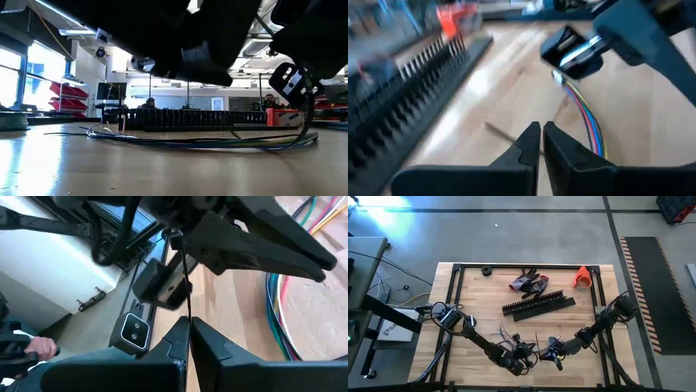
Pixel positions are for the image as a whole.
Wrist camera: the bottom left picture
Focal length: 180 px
Prompt: What is the distance between the camera and pixel (306, 349)? I need it in feet.
Response: 0.5

Prompt: How much distance separates the camera from pixel (84, 266)? I need it in feet.
Response: 8.0

Prompt: How much distance separates the camera from pixel (48, 243)? I need it in feet.
Response: 7.3

Prompt: What is the true 3D distance from pixel (69, 338) to pixel (42, 252)? I need it in feet.
Response: 4.1

